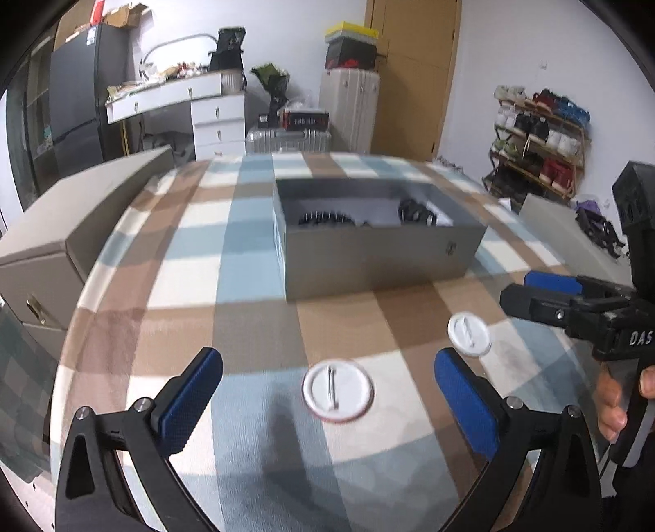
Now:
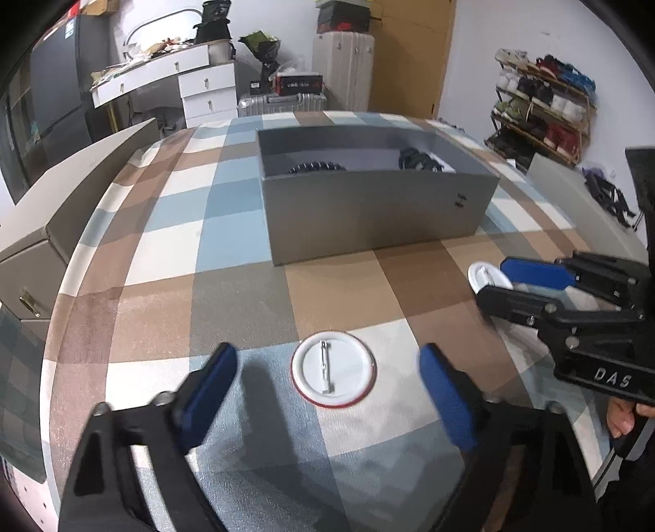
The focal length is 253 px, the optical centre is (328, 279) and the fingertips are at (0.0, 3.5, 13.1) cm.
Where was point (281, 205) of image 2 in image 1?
[297, 252]
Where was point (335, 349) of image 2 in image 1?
[339, 374]
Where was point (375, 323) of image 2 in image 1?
[374, 353]
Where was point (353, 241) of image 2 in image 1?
[357, 283]
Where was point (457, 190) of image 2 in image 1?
[449, 239]
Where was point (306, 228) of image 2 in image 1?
[317, 272]
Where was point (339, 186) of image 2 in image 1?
[347, 239]
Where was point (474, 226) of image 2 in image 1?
[464, 269]
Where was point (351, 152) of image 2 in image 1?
[357, 201]
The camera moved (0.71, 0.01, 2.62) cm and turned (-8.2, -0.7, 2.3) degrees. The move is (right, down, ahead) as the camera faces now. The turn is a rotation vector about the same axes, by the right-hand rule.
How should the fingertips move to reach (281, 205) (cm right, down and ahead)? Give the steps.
In image 1: (297, 252)
Lens distortion: too large to triangulate
Depth ≈ 13.1 cm
Right of the camera ≈ -2.5 cm
Down from the camera ≈ -4.1 cm
From the fingertips = (right, down, depth) - fingertips = (-2.5, -4.1, 13.1) - (0.0, 3.5, 13.1) = (-2.5, -7.6, 0.0) cm
Between the fingers? no
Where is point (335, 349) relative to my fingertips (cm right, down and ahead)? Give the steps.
In image 1: (339, 374)
Lens distortion: too large to triangulate
Depth ≈ 12.9 cm
Right of the camera = (x - centre x) · depth / focal length = (335 - 328) · 12.9 / 253 = 0.4 cm
Down from the camera = (y - centre y) · depth / focal length = (349 - 279) · 12.9 / 253 = 3.6 cm
From the fingertips = (right, down, depth) - fingertips = (0.4, 3.6, 12.9) - (0.0, 3.5, 13.1) = (0.4, 0.1, -0.2) cm
Between the fingers? yes
